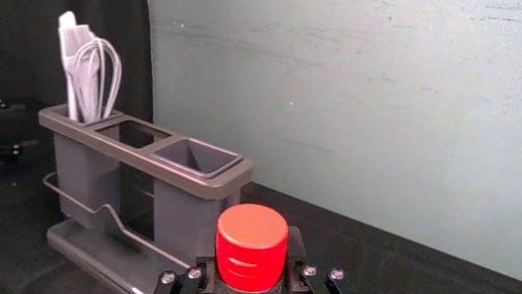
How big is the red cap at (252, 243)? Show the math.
True size ≈ 2.9 cm
Endpoints: (252, 204), (252, 291)
Apparent size = 291 - 204 = 87 px
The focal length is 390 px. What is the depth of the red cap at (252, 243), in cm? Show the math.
Depth = focal length × true size / apparent size = 390 × 2.9 / 87 = 13.0 cm
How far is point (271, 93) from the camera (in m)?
0.901
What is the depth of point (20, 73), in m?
0.920
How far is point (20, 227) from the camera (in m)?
0.468
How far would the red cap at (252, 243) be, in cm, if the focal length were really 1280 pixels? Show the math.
Depth = focal length × true size / apparent size = 1280 × 2.9 / 87 = 42.7 cm
